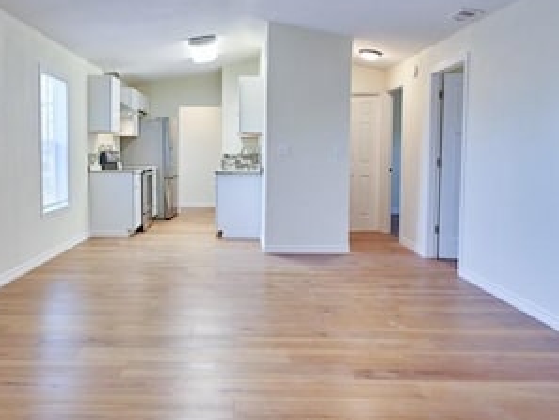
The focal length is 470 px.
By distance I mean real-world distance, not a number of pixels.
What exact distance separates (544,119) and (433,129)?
6.50ft

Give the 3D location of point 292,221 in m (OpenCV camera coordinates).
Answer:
(0.13, 0.10, 5.58)

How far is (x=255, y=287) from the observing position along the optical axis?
4.14 m

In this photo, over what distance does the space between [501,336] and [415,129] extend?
10.6 feet

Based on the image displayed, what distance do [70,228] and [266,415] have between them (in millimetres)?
4367

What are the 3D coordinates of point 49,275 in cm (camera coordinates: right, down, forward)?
(-218, 60, 434)

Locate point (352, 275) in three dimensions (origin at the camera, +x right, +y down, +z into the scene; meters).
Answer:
(0.68, 0.60, 4.63)

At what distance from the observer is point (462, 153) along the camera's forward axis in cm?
495

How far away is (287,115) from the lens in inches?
212

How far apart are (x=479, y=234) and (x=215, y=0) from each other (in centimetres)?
325

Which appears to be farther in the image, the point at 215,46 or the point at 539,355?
the point at 215,46

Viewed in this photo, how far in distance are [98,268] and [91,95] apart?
8.98ft

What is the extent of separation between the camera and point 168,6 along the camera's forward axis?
14.1 feet

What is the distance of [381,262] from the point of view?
5.22m

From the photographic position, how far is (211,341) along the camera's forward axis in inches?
116

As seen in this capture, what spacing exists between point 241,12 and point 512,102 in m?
2.75

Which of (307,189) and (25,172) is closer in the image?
(25,172)

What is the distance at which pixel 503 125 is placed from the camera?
13.0 ft

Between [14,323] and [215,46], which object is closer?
[14,323]

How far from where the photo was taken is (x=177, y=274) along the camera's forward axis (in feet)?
14.8

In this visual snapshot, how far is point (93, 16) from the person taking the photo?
4.24 metres

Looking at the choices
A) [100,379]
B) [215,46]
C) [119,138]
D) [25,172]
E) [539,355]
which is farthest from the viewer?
[119,138]

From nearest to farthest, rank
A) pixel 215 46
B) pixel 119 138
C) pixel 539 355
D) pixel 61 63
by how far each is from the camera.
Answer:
pixel 539 355 → pixel 61 63 → pixel 215 46 → pixel 119 138
